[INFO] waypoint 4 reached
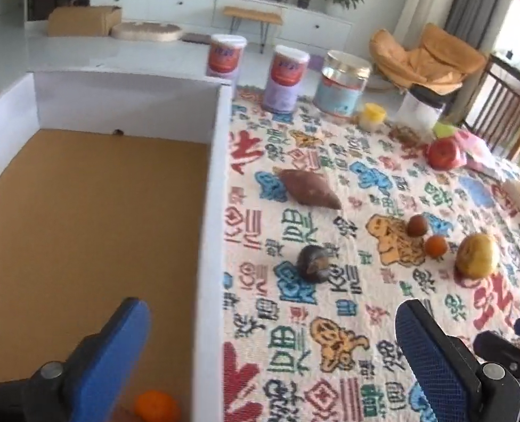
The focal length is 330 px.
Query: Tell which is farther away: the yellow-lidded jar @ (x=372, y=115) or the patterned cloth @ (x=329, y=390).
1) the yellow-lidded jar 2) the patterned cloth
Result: 1
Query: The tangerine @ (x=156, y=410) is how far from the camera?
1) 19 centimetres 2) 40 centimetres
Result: 1
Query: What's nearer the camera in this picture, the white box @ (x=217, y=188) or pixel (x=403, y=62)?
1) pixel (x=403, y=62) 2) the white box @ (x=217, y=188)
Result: 2
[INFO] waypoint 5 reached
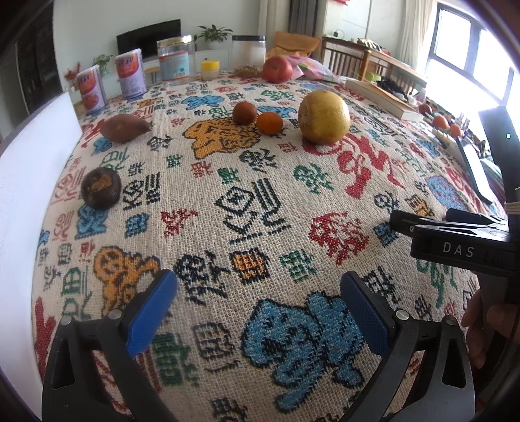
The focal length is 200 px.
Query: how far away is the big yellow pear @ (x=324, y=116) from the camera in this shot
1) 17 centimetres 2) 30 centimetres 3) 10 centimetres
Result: 1
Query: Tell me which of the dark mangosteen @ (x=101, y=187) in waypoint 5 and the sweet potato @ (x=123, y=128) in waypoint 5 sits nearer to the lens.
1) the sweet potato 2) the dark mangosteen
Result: 2
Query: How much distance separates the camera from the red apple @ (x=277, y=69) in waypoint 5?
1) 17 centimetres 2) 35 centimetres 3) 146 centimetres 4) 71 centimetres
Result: 2
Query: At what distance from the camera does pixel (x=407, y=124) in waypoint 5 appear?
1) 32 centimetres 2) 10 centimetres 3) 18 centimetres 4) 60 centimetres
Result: 1
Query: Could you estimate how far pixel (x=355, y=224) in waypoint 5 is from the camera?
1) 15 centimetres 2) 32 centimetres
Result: 1
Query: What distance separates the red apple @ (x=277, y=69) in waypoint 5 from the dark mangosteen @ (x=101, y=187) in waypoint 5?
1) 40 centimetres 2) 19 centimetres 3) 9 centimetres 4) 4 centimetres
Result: 1
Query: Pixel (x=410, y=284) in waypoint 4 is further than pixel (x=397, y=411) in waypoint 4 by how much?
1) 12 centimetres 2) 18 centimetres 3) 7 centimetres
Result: 1
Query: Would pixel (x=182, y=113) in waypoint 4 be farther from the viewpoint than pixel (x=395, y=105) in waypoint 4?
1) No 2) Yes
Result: 1
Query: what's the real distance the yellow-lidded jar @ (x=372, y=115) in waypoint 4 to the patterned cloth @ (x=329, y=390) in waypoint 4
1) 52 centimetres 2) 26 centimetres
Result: 1
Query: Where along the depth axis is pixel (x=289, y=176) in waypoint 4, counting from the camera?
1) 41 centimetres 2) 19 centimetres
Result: 1
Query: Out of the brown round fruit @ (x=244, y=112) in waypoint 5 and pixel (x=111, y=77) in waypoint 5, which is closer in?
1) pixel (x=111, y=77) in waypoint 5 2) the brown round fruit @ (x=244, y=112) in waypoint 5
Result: 2
